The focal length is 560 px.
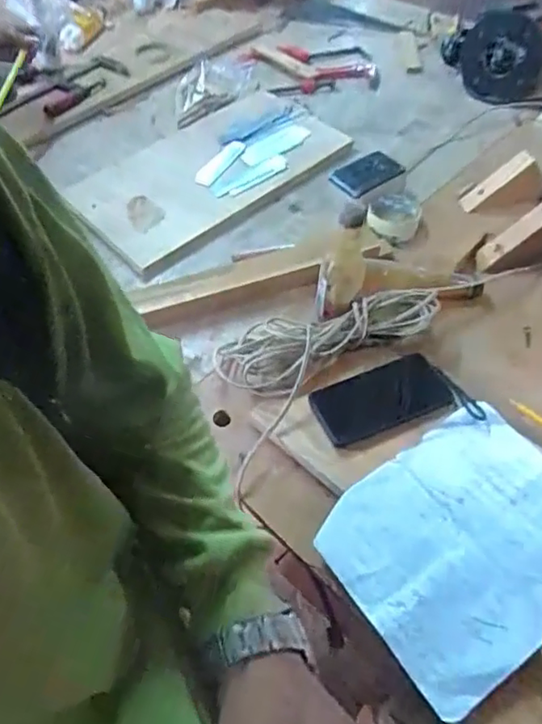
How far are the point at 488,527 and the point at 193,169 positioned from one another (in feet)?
2.460

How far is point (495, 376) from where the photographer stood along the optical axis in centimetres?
77.8

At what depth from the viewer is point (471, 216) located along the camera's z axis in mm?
911

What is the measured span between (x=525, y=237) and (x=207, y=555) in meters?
0.727

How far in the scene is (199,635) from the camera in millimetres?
319

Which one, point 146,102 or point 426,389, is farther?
point 146,102

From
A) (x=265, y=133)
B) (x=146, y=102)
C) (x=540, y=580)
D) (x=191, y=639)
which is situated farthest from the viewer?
(x=146, y=102)

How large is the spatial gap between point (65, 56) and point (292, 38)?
0.609 metres

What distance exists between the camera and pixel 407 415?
68.4cm

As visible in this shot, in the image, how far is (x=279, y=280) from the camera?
0.802 m

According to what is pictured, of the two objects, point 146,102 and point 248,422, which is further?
point 146,102

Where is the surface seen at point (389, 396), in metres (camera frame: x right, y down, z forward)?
(0.141, 0.040, 0.696)

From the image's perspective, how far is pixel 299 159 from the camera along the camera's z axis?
3.183ft

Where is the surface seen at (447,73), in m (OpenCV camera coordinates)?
(0.364, -0.594, 1.156)

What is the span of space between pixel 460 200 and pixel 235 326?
1.514 ft

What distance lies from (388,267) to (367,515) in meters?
0.340

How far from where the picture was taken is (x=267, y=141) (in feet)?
3.275

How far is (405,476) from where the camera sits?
64.5 cm

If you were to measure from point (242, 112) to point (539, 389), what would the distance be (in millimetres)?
748

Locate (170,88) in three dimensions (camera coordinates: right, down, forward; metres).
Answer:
(-0.216, -0.585, 1.158)

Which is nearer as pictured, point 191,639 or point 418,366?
point 191,639

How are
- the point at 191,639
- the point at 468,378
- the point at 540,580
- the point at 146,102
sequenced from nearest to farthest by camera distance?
the point at 191,639, the point at 540,580, the point at 468,378, the point at 146,102

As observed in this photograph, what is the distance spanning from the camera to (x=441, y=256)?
0.835m
